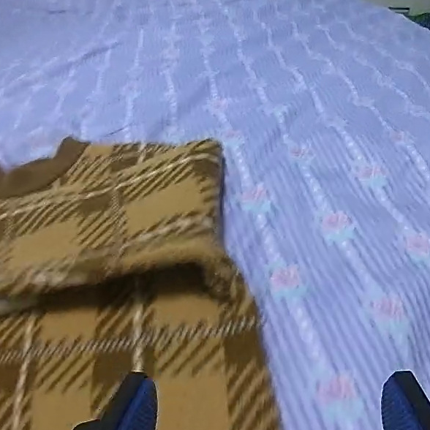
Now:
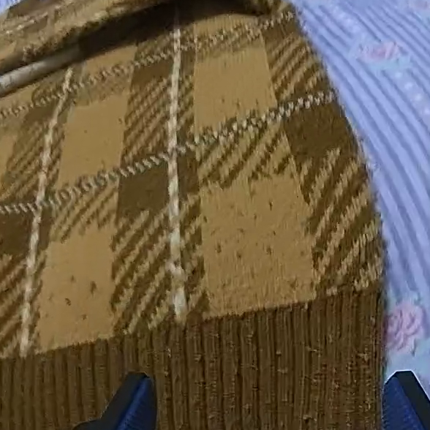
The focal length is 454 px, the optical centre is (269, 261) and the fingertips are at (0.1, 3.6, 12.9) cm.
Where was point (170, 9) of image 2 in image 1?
[131, 273]
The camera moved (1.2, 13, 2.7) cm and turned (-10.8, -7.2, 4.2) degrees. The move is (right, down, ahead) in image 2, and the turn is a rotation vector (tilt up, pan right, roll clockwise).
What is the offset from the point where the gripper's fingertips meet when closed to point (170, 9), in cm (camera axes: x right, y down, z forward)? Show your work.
Match in image 1: (131, 273)
Lens distortion: too large to triangulate
Estimated depth ~ 27.8 cm
Right of the camera ~ -7.0 cm
Down from the camera ~ -17.7 cm
Offset = (right, down, depth) - fingertips = (-7.0, -17.7, 27.8) - (0.1, 3.6, 12.9) = (-7.1, -21.3, 14.9) cm
Would the fingertips close on that exact spot? no
